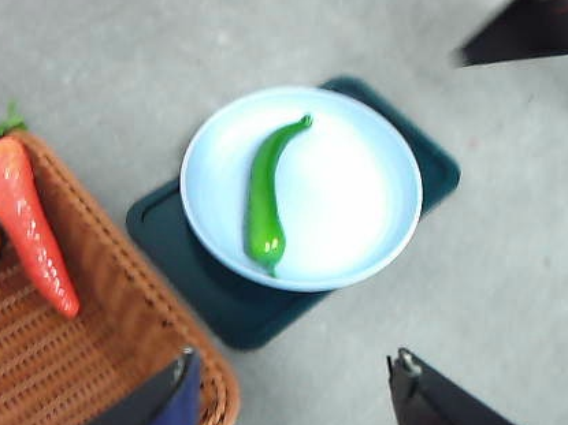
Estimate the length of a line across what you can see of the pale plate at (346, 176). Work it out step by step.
Physical size ≈ 20.5 cm
Edges: (181, 189), (420, 189)
Size in the image = 420 - 181 = 239 px
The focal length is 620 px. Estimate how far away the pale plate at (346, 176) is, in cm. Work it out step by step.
Depth = focal length · physical size / size in the image = 620 · 20.5 / 239 = 53.2 cm
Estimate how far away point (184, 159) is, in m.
0.53
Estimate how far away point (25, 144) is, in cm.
46.7
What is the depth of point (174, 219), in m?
0.52
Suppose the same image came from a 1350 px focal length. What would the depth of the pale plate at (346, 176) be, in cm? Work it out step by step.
Depth = focal length · physical size / size in the image = 1350 · 20.5 / 239 = 115.8 cm
